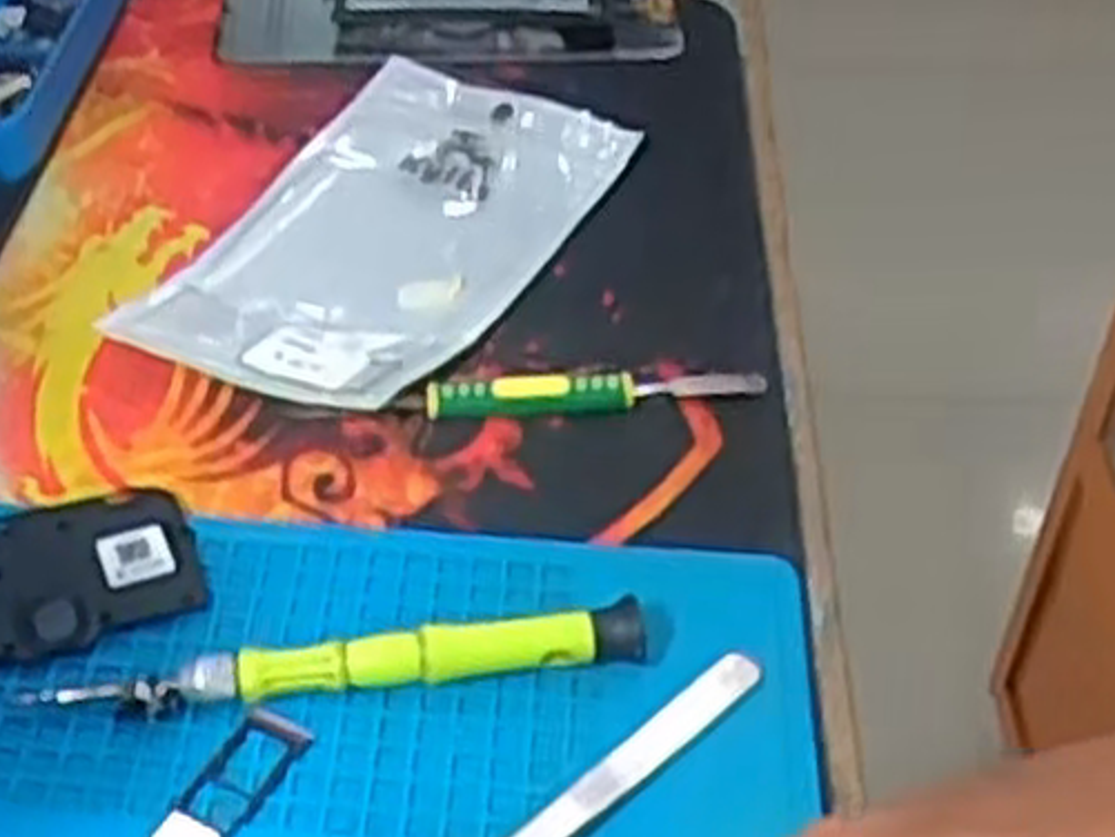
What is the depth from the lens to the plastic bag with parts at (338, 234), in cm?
47.4
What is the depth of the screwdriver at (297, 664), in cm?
35.0
